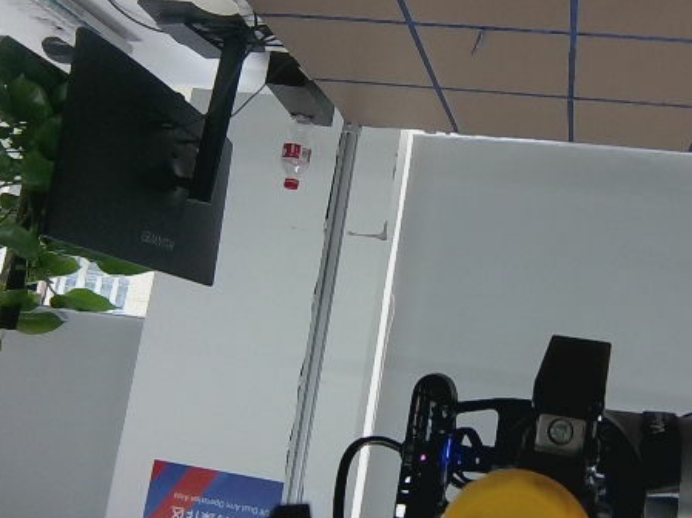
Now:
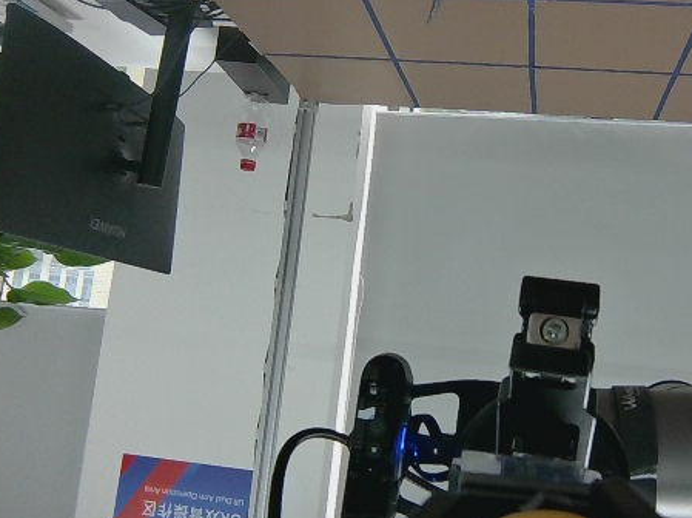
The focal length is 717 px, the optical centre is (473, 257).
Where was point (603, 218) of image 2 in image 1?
[635, 245]
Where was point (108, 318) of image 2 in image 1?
[146, 326]
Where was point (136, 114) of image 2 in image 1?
[189, 133]
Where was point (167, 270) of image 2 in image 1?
[210, 282]
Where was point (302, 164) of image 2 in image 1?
[344, 184]
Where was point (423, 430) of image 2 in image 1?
[465, 442]
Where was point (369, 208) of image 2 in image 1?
[402, 228]
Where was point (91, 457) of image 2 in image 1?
[124, 461]
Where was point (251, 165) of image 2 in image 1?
[295, 184]
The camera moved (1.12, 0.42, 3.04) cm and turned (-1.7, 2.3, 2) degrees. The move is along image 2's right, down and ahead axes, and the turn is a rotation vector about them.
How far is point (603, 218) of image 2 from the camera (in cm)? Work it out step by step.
Match in image 1: (635, 245)
Lens distortion: small
Corrected for the turn = (635, 245) rotated by (1.7, -2.3, -2) degrees = (604, 219)
Shift in x = 604 - 603 = 1 px, too small to triangulate
Depth ~ 254.7 cm
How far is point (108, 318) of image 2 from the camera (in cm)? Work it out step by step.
Match in image 1: (146, 326)
Lens distortion: small
Corrected for the turn = (146, 326) rotated by (1.7, -2.3, -2) degrees = (114, 318)
Shift in x = 114 - 108 = 6 px, too small to triangulate
Depth ~ 260.1 cm
